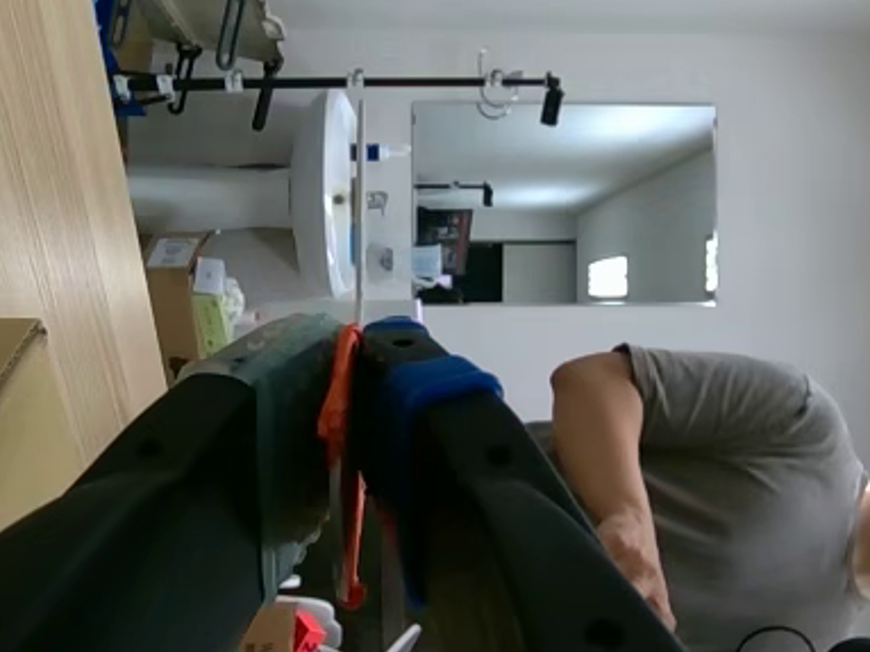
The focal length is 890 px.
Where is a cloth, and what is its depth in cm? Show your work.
Pixel: (755, 478)
Edge pixels: (730, 355), (784, 624)
Span in the image = √((784 - 730)² + (624 - 355)²) = 274 px
True span ≈ 33.6 cm
Distance = focal length × true span / span in the image = 890 × 33.6 / 274 = 109.1 cm
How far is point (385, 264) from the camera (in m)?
2.553
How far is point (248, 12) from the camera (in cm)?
203.9
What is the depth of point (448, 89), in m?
2.553
